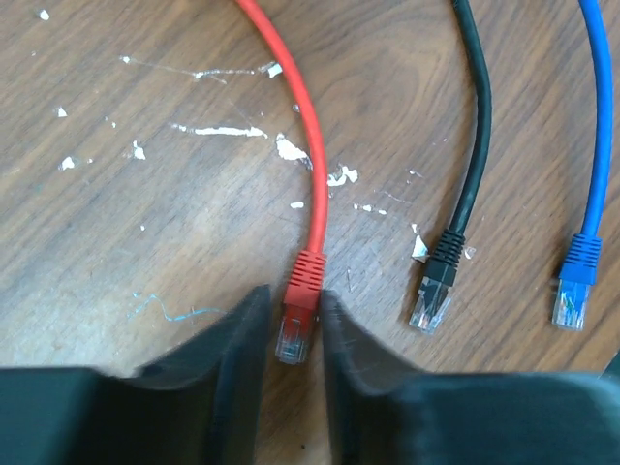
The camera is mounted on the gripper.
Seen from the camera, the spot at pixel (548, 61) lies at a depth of 18.6cm.
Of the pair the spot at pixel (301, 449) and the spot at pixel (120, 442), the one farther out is the spot at pixel (301, 449).
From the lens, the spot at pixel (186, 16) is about 15.3cm away.
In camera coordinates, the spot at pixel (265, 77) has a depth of 15.8cm.
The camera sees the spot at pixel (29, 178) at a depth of 13.9cm.
